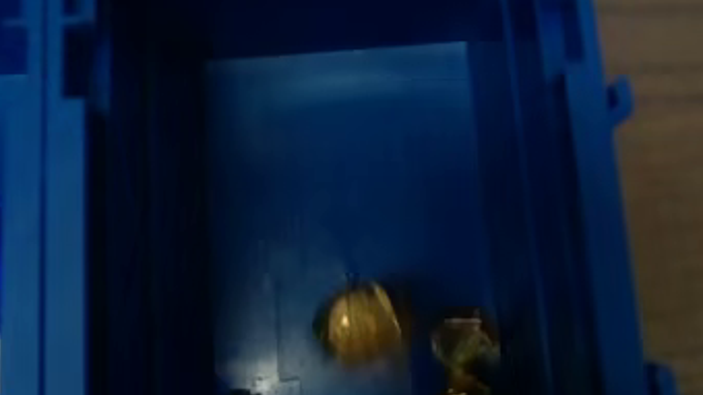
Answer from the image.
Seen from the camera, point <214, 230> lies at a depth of 20 centimetres.
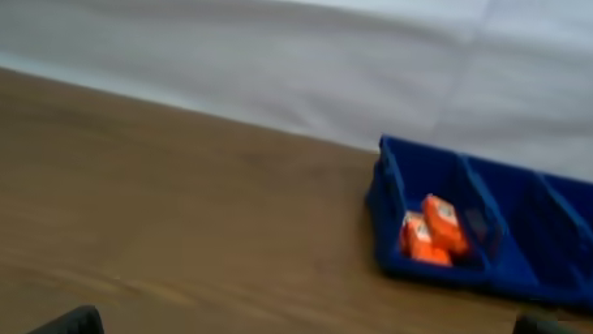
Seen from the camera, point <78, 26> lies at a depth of 57 centimetres.
